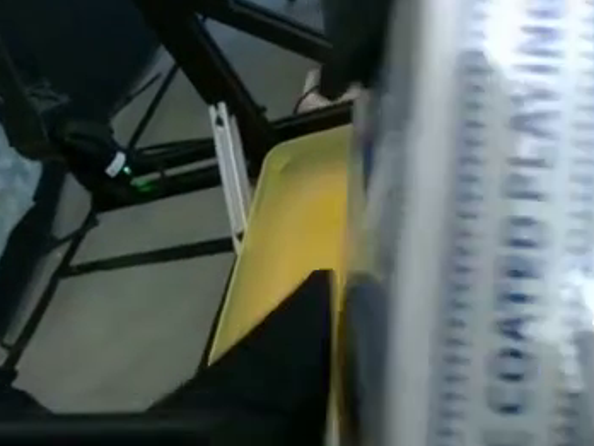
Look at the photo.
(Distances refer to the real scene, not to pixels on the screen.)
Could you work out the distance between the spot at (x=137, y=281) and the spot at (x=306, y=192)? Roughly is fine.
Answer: About 6 feet.
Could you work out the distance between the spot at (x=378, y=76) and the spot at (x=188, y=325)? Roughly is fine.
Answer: About 6 feet.
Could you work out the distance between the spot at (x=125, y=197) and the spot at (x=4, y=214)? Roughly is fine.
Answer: About 6 feet.
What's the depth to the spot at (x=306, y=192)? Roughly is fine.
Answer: About 2 feet.
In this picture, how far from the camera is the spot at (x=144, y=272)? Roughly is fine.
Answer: That's 7 feet.
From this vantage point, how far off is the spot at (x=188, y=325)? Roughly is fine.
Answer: About 6 feet from the camera.
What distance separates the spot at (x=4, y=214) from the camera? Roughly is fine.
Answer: The camera is 8 feet from the spot at (x=4, y=214).
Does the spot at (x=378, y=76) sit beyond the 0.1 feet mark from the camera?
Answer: Yes
